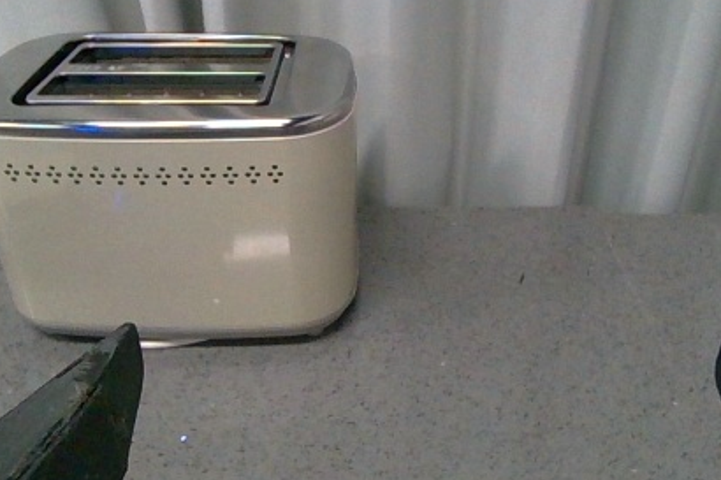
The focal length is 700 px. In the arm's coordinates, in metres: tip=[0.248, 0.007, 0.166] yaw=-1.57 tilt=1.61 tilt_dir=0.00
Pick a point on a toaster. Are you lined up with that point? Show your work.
Toaster: pixel (173, 187)
Where the gripper would land if lowered vertically: below the image
Gap right in the image ≈ -0.123 m
Gap up in the image ≈ 0.292 m
Image right, in the arm's axes = (cos(yaw), sin(yaw)) = (cos(-1.57), sin(-1.57)) = (0.001, -1.000)
Image up, in the arm's axes = (-sin(yaw), cos(yaw)) = (1.000, 0.001)
Move = gap right × image right + gap up × image up = -0.123 × (0.001, -1.000) + 0.292 × (1.000, 0.001) = (0.292, 0.123) m
Target = tip + move = (0.248, 0.007) + (0.292, 0.123) = (0.540, 0.130) m
Length of the move = √(0.292² + 0.123²) = 0.317 m
Lined up (within 0.02 m)? 0.317 ≥ 0.02, so no
